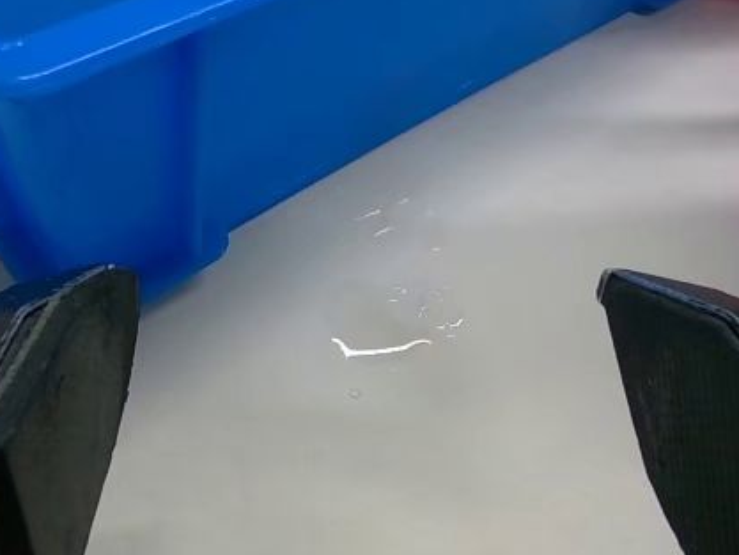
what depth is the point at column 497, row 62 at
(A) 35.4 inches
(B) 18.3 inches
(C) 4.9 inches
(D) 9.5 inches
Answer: (D) 9.5 inches
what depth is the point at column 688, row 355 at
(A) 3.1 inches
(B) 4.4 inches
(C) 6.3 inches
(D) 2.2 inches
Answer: (A) 3.1 inches
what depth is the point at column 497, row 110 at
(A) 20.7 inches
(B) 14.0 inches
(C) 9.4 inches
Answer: (C) 9.4 inches
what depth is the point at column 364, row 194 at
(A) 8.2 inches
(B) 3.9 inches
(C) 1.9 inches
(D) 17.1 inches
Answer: (A) 8.2 inches
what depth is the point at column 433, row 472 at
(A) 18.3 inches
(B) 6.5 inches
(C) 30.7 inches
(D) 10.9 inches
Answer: (B) 6.5 inches
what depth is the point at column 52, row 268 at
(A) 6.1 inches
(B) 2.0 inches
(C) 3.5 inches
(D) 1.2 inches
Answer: (A) 6.1 inches
